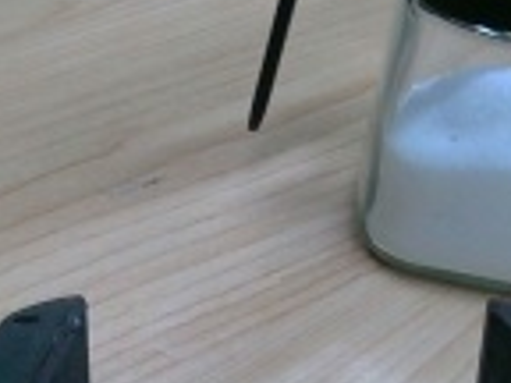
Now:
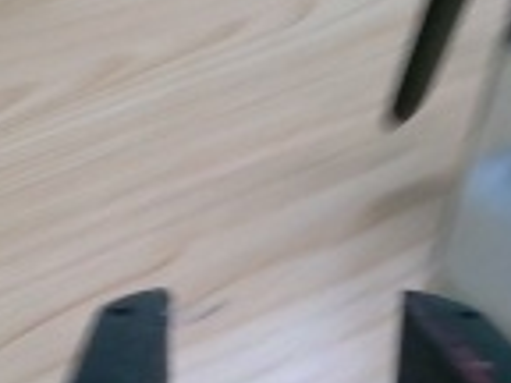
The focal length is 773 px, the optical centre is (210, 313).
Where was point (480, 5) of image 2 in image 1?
out of view
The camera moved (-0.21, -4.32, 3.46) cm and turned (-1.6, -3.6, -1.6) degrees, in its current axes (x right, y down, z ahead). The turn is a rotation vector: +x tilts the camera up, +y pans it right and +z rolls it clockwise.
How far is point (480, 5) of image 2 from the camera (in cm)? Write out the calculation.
In image 1: out of view, so can't triangulate
Depth ~ 29.6 cm
